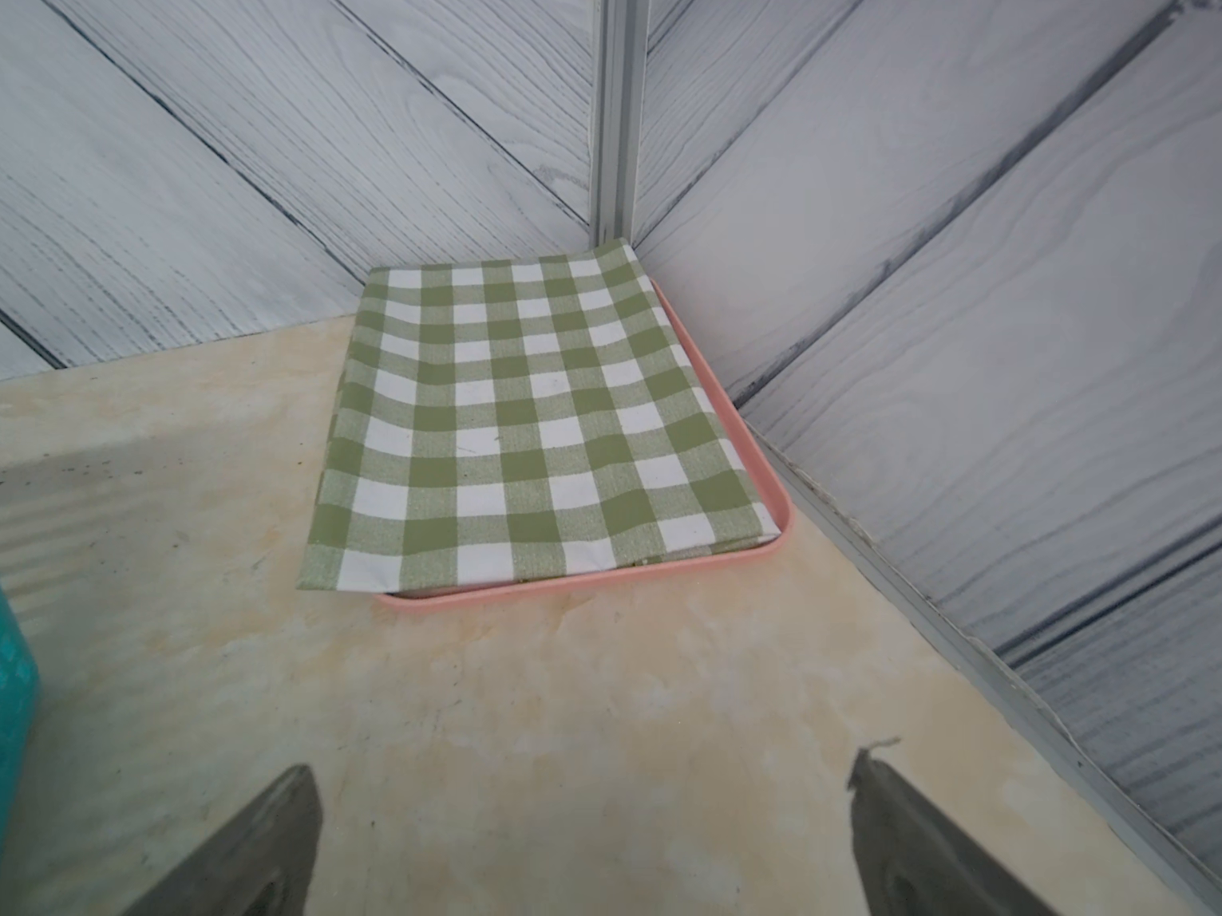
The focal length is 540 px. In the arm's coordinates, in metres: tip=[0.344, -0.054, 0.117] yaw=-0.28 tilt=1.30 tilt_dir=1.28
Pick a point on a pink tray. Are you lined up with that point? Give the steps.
Pink tray: at (780, 515)
Going straight down, the gripper lands at: (584, 913)
Error right in the image ≈ 0.096 m
Error up in the image ≈ 0.149 m
Image right, in the arm's axes = (cos(yaw), sin(yaw)) = (cos(-0.28), sin(-0.28)) = (0.961, -0.276)
Image up, in the arm's axes = (-sin(yaw), cos(yaw)) = (0.276, 0.961)
Move = error right × image right + error up × image up = 0.096 × (0.961, -0.276) + 0.149 × (0.276, 0.961) = (0.133, 0.117) m
Target = tip + move = (0.344, -0.054) + (0.133, 0.117) = (0.477, 0.063) m
Length of the move = √(0.133² + 0.117²) = 0.177 m
Lined up (within 0.02 m)? 0.177 ≥ 0.02, so no
